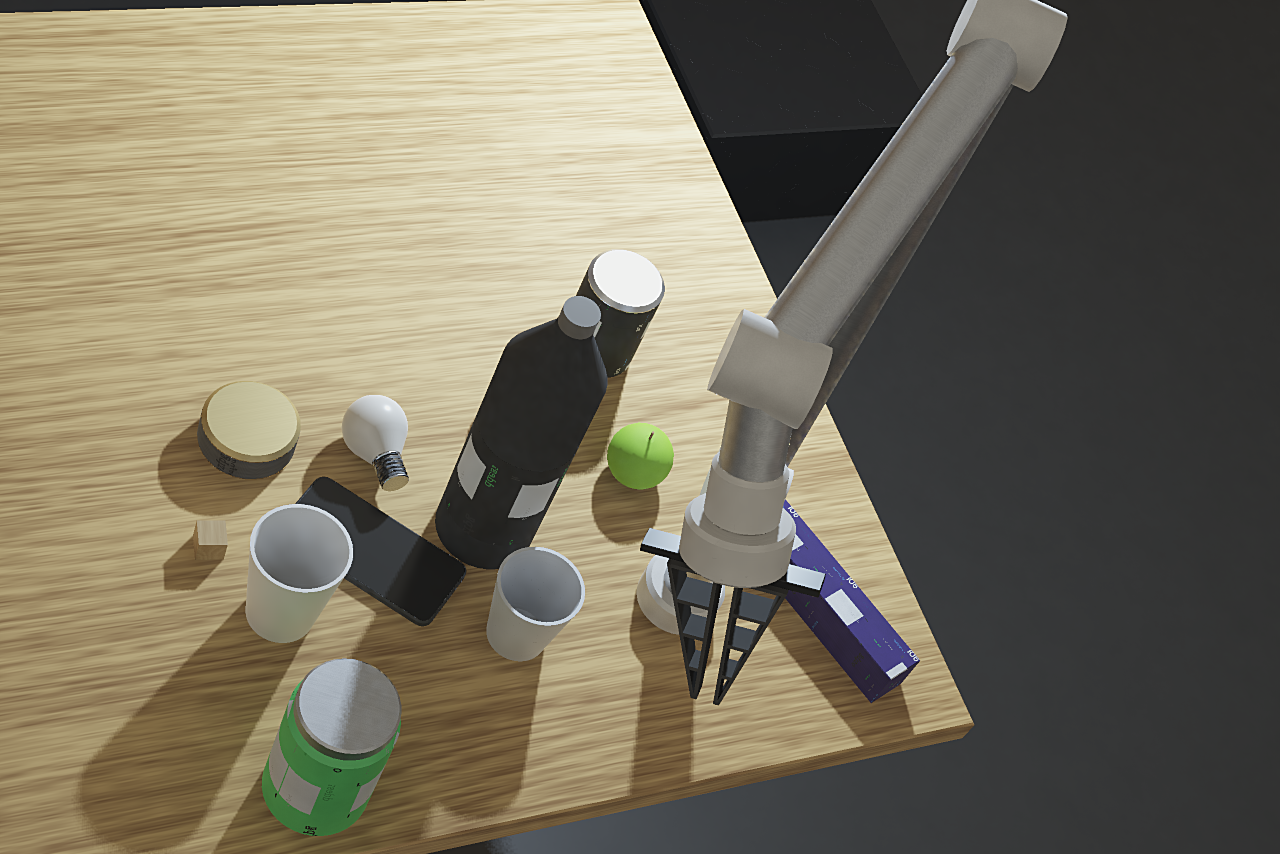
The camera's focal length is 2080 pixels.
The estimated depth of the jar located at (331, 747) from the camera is 1.51 m.
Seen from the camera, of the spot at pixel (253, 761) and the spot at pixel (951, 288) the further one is the spot at pixel (951, 288).
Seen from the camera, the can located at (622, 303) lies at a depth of 1.89 m.
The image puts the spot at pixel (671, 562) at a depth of 1.37 m.
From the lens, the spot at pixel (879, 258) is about 1.32 m away.
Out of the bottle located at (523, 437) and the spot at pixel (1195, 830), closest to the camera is the bottle located at (523, 437).
